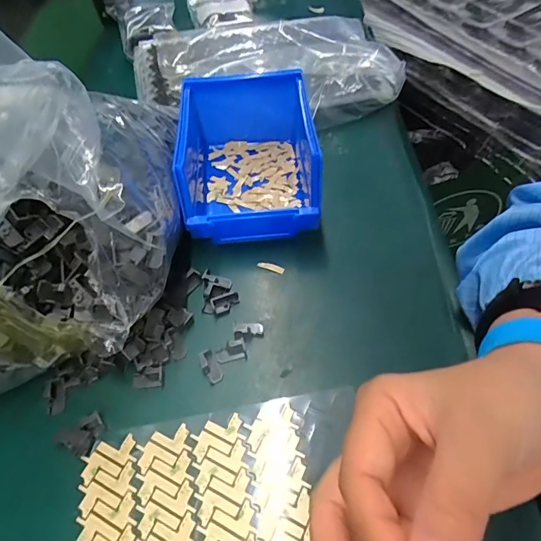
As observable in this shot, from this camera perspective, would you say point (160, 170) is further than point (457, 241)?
No

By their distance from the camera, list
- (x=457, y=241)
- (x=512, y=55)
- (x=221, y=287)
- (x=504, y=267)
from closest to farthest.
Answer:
1. (x=504, y=267)
2. (x=221, y=287)
3. (x=512, y=55)
4. (x=457, y=241)

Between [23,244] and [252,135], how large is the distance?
0.231 meters

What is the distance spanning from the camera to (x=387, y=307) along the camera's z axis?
312mm

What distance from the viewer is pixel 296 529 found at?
22.8 cm

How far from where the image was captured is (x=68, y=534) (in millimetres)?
233

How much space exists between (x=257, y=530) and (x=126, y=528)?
7.3 centimetres

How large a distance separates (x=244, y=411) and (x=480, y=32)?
21.03 inches

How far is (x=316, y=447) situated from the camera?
0.826 ft

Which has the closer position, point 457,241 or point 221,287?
point 221,287

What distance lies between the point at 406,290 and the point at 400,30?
0.452m

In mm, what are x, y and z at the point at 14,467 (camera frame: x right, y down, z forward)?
(-157, 121, 256)

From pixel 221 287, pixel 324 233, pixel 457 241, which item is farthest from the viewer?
pixel 457 241

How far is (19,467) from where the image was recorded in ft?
0.839

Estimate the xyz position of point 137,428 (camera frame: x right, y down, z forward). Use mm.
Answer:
(-85, 101, 268)

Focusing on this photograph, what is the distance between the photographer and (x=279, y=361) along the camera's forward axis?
28.6 centimetres

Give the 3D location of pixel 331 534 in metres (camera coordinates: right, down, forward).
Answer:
(0.023, 0.100, 0.158)

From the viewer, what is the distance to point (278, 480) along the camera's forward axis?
0.797ft

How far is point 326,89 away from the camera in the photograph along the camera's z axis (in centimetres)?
41.1

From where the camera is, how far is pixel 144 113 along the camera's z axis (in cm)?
32.1

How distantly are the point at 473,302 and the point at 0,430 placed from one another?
317 millimetres

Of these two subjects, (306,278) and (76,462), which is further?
(306,278)

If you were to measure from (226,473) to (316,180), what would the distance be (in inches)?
8.09
